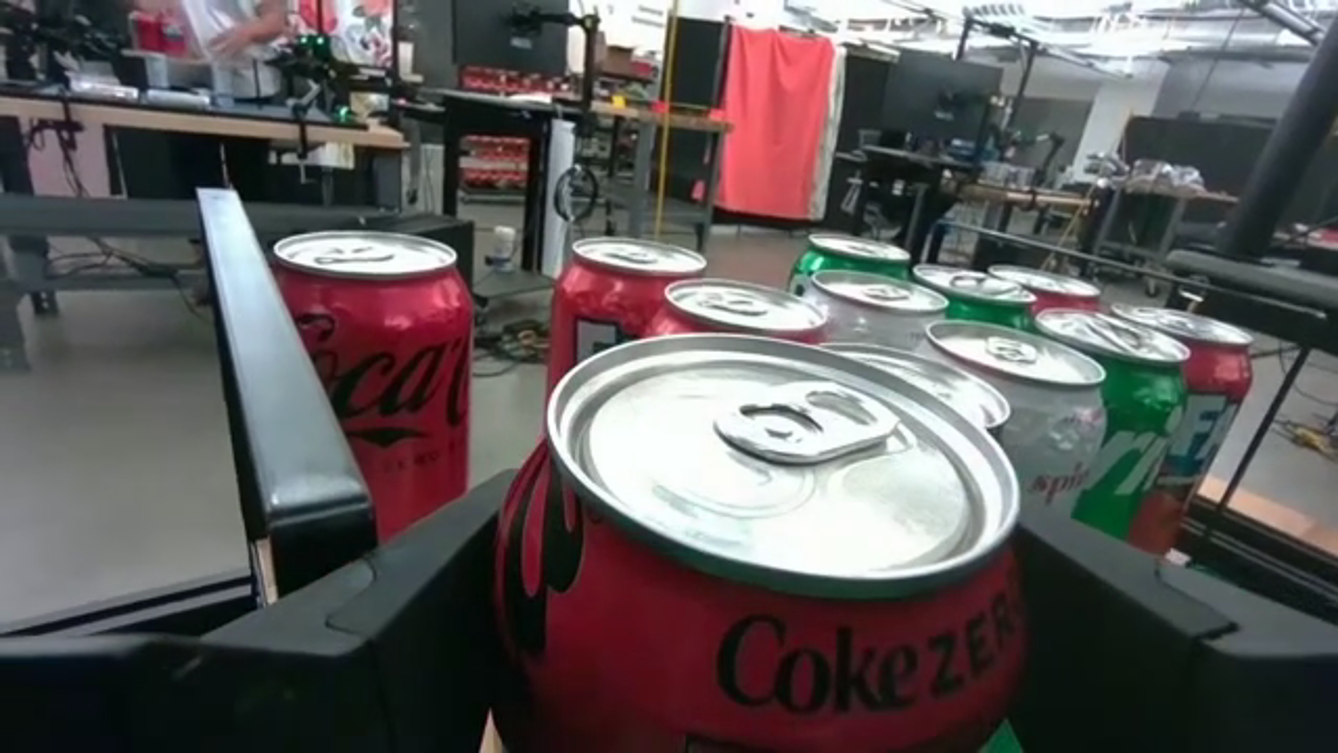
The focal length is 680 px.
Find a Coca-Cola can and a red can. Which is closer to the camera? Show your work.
Coca-Cola can: pixel (707, 306), depth ≈ 21.6 cm
Red can: pixel (373, 291), depth ≈ 19.3 cm
Depths: 19.3 < 21.6
Closer: red can
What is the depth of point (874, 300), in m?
0.254
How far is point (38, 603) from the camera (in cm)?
129.3
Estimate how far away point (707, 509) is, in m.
0.064
